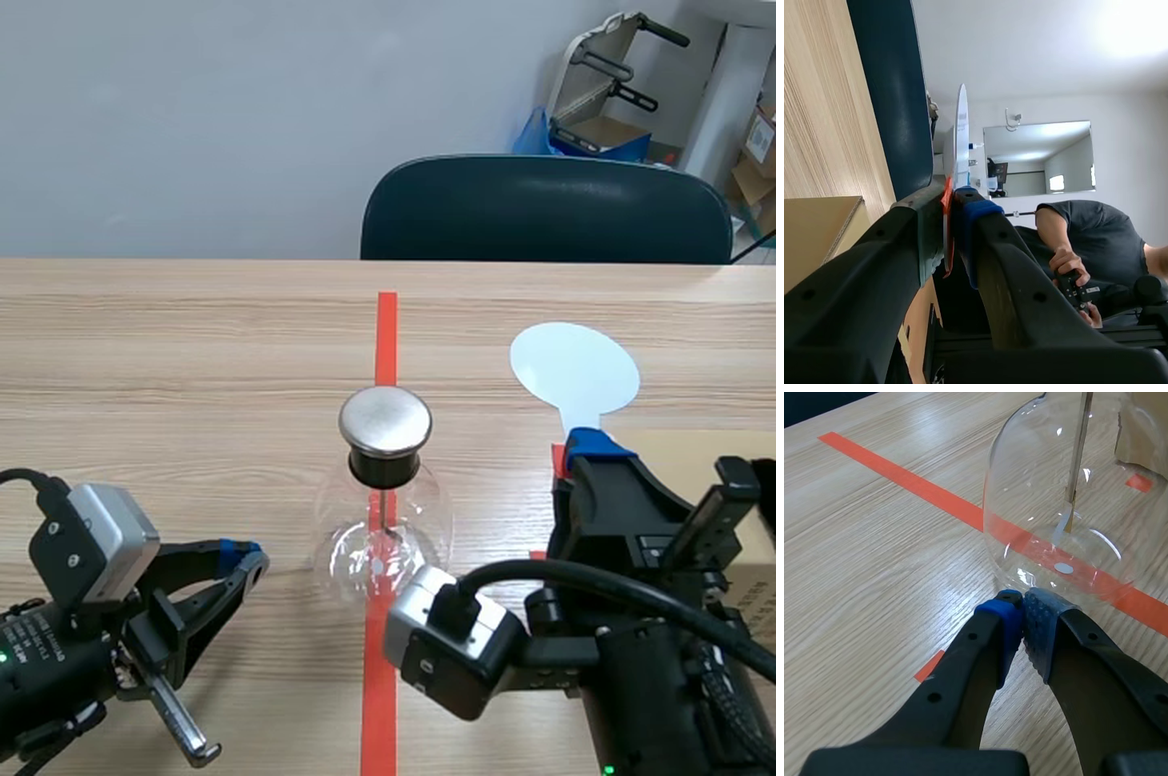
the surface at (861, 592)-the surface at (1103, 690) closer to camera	surface at (1103, 690)
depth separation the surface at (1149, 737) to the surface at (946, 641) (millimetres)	113
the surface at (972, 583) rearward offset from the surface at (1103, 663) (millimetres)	121
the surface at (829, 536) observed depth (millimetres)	246
